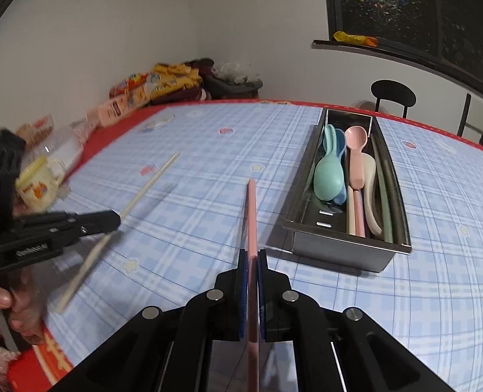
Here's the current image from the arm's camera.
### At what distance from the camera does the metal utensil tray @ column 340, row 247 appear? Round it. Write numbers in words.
thirteen centimetres

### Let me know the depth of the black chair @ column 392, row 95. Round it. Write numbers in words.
seventy-three centimetres

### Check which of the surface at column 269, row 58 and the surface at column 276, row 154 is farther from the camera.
the surface at column 269, row 58

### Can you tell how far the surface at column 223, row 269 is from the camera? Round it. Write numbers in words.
sixteen centimetres

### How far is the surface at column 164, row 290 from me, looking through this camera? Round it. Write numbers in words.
fifteen centimetres

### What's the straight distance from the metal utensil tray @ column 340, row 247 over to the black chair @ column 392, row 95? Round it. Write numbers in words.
one hundred four centimetres

